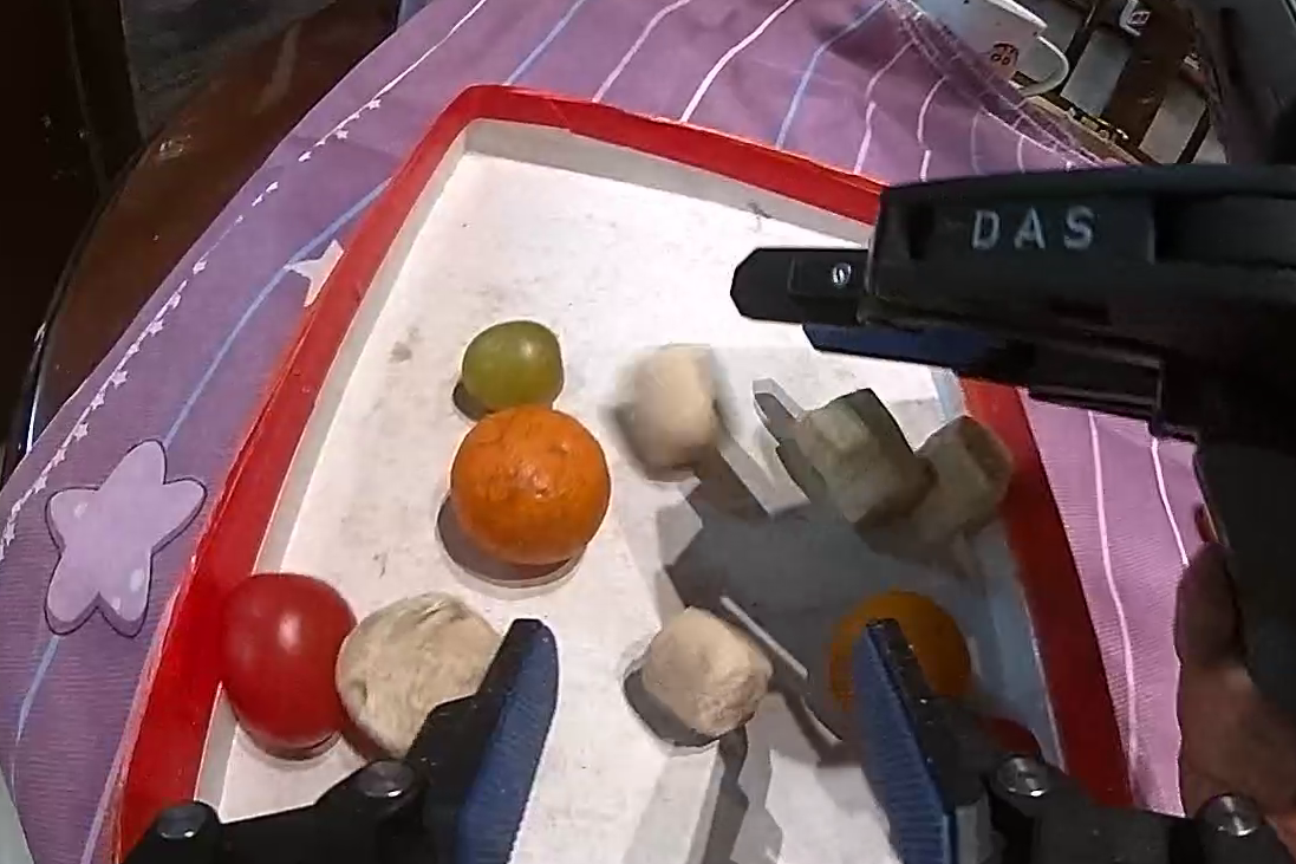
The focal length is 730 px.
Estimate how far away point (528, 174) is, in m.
0.27
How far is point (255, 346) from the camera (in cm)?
18.6
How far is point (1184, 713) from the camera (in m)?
0.11
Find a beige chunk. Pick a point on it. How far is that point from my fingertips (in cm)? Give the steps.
Where the fingertips would meet: at (704, 637), depth ≈ 13.1 cm
Beige chunk: at (705, 700), depth ≈ 13.6 cm
Ahead = object depth - fingertip depth = 13.6 - 13.1 = 0.5 cm
Right of the fingertips ≈ 0.0 cm
Down from the fingertips ≈ 1.5 cm
Distance = sqrt(ahead^2 + right^2 + down^2) = sqrt(0.5^2 + 0.0^2 + 1.5^2) = 1.6 cm
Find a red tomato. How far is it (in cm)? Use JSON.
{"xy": [280, 676], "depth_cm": 11.1}
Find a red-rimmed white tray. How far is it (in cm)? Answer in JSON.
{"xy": [333, 316], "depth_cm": 16.8}
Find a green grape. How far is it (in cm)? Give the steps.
Pixel: (510, 363)
Opposite edges: (457, 377), (562, 356)
Size in pixels = sqrt((562 - 457)^2 + (377 - 356)^2) = 107 px
Physical size ≈ 2.8 cm
Depth = focal length * physical size / size in pixels = 730 * 2.8 / 107 = 19.1 cm
